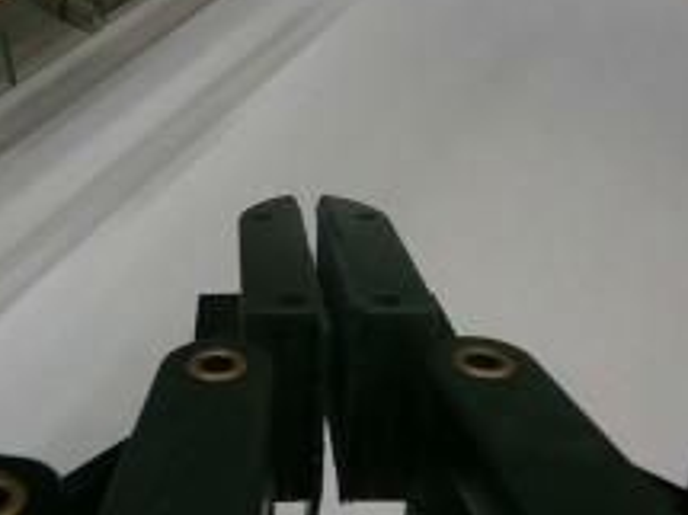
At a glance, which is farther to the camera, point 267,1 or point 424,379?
point 267,1

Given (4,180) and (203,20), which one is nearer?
(4,180)

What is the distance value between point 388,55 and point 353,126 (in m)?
0.05

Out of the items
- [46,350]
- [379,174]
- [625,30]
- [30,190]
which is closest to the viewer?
[46,350]

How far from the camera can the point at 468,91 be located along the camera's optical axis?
0.29m

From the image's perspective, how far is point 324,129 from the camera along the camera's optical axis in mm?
257

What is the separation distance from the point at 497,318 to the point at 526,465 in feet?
0.53

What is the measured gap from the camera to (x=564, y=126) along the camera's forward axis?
28.4 cm

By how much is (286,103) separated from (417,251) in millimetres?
78

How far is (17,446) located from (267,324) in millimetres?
115

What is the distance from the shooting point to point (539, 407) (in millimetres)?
71

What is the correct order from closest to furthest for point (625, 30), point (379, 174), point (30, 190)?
point (30, 190), point (379, 174), point (625, 30)

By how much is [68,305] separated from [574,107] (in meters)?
0.21

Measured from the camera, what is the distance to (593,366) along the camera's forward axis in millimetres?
217

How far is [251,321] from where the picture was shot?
8.5cm

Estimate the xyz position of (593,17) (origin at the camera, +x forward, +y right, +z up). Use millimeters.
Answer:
(336, 112, 109)

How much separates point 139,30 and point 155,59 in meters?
0.02

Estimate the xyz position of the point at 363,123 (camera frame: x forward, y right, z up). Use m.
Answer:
(0.264, 0.006, 0.050)

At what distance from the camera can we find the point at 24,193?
0.21 meters

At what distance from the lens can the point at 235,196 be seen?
22.9cm

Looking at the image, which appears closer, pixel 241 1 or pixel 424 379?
pixel 424 379

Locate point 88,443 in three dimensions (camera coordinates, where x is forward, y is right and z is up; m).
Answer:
(0.169, -0.065, -0.047)

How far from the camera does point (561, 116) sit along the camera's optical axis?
0.943ft
